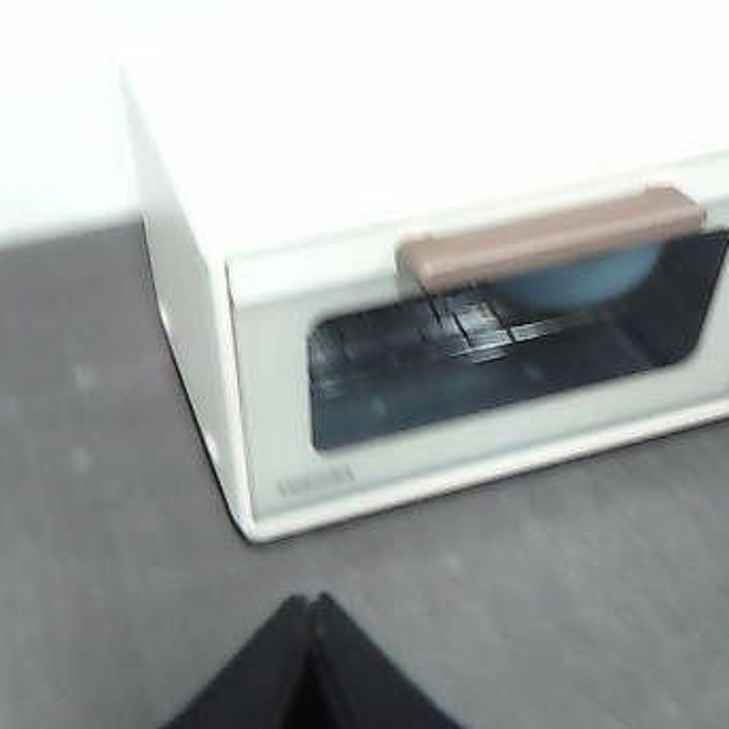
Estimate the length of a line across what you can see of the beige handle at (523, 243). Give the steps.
True span ≈ 13.1 cm
Edges: (401, 270), (700, 205)
Span in pixels = √((700 - 401)² + (270 - 205)²) = 306 px
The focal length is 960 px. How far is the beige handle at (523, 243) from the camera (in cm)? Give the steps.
Depth = focal length × true span / span in pixels = 960 × 13.1 / 306 = 41.1 cm
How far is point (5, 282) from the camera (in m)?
0.719
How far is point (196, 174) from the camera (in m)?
0.425
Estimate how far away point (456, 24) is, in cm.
53.3
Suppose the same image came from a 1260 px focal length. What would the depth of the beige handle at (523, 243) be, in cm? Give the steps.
Depth = focal length × true span / span in pixels = 1260 × 13.1 / 306 = 53.9 cm
